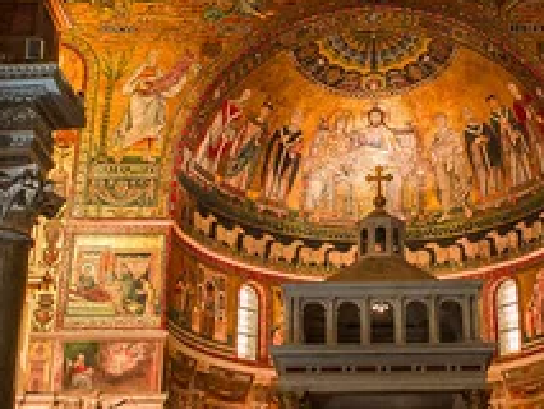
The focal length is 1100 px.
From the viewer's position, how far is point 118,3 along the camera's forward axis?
22119 mm

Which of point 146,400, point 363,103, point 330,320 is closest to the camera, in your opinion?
point 330,320

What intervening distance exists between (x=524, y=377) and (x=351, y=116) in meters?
6.63

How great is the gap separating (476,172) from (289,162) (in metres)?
4.07

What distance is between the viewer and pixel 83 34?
22.0 meters

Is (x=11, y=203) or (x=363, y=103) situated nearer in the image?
(x=11, y=203)

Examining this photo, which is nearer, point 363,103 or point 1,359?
point 1,359

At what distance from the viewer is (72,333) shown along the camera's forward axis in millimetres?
20646

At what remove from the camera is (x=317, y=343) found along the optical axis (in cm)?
1550

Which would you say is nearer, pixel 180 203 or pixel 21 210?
pixel 21 210

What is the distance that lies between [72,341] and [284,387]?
6.79 m

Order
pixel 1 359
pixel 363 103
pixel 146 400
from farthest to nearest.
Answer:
pixel 363 103 → pixel 146 400 → pixel 1 359

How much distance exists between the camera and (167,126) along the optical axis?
21.6 metres

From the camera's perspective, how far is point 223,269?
22810 mm

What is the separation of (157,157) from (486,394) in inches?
359

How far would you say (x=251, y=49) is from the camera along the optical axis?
21.8 metres

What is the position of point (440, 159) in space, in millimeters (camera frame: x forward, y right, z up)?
(23971, 3716, 982)

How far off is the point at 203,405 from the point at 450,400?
23.9 ft

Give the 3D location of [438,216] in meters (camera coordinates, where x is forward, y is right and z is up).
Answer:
(23.97, 3.65, -0.26)

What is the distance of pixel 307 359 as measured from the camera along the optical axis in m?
15.0

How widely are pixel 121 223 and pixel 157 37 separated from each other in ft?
12.4

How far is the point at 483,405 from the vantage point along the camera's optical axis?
14.8 metres

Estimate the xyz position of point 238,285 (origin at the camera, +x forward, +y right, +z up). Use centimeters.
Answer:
(2305, -66, -165)
